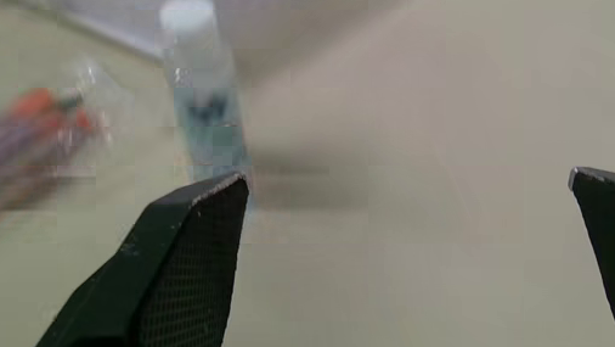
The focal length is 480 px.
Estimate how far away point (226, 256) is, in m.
0.085
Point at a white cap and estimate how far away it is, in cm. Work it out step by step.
Position in the image: (188, 21)
Edges: (165, 36), (217, 22)
Size in pixels = sqrt((217 - 165)^2 + (36 - 22)^2) = 54 px
Actual size: about 2.1 cm
Depth = focal length * actual size / size in pixels = 480 * 2.1 / 54 = 18.7 cm
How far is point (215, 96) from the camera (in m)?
0.202
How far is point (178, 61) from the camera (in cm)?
19.2
